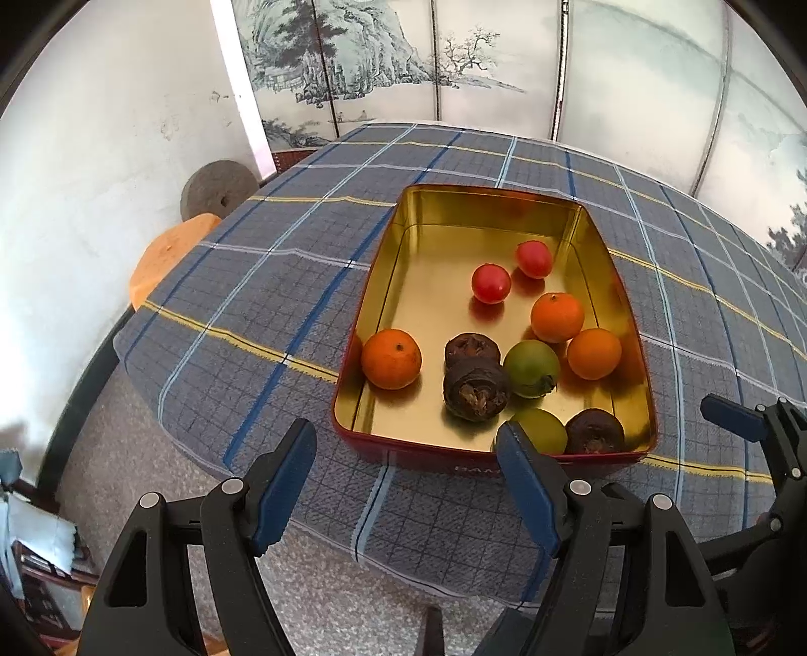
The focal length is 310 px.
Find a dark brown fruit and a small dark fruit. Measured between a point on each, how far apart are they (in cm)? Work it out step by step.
Dark brown fruit: at (477, 383), depth ≈ 16.3 cm
Small dark fruit: at (469, 344), depth ≈ 19.1 cm
Difference in the image plane ≈ 2.1 cm
Depth difference = 19.1 − 16.3 = 2.8 cm
Straight-line distance = √(difference in the image plane² + depth difference²) = √(2.1² + 2.8²) = 3.5 cm
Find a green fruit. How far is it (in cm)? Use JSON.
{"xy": [530, 365], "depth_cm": 17.1}
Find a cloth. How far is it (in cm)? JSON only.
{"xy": [265, 297], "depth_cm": 26.1}
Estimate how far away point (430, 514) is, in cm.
15.6
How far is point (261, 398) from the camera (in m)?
0.21
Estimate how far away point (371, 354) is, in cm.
18.4
